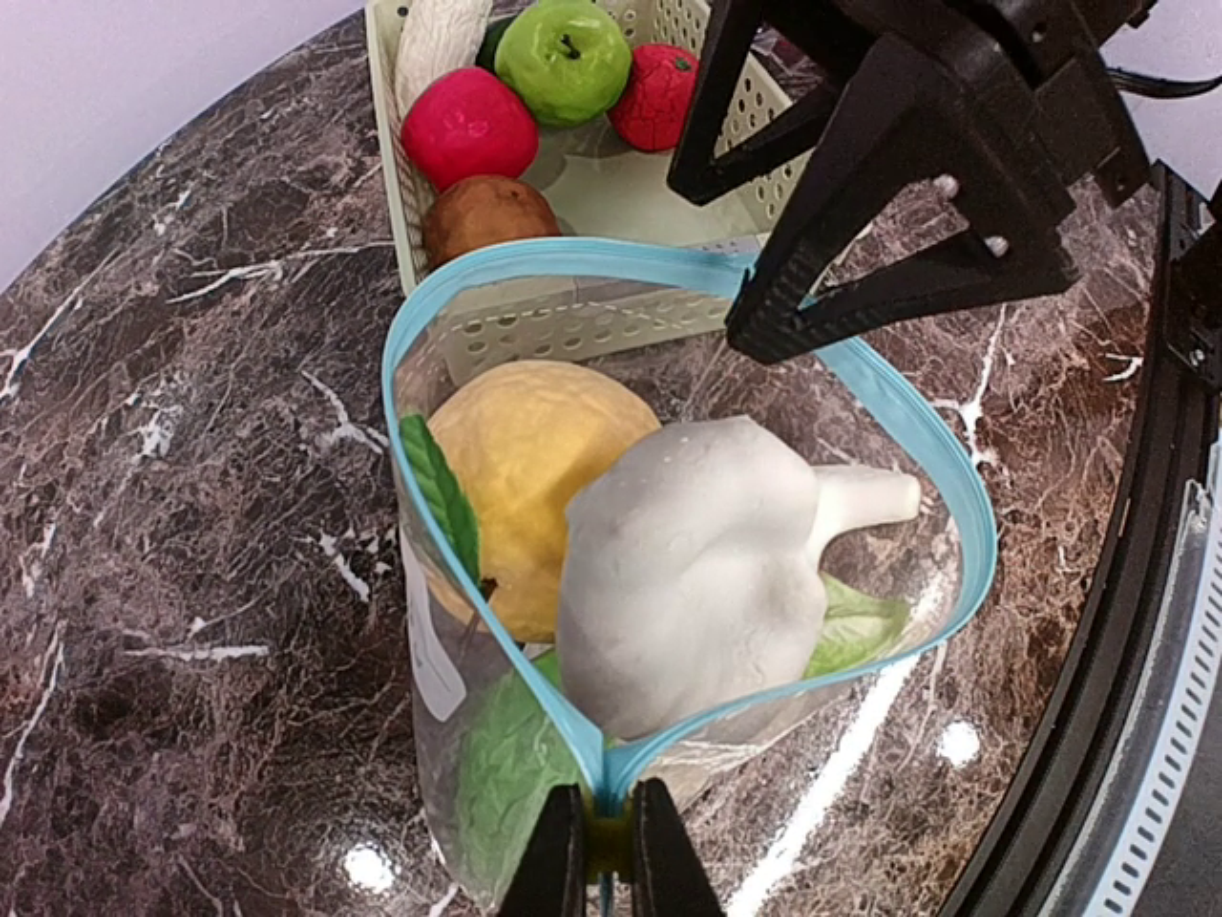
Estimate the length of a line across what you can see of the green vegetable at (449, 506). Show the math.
Physical size ≈ 3.6 cm
Edge pixels: (403, 419), (479, 561)
Size in the image = sqrt((479 - 403)^2 + (561 - 419)^2) = 161 px
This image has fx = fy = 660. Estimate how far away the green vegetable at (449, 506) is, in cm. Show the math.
Depth = focal length * physical size / size in the image = 660 * 3.6 / 161 = 14.8 cm
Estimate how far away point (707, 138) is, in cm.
17.3
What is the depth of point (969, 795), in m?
0.243
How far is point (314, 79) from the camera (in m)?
0.429
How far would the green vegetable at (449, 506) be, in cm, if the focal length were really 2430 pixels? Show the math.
Depth = focal length * physical size / size in the image = 2430 * 3.6 / 161 = 54.3 cm
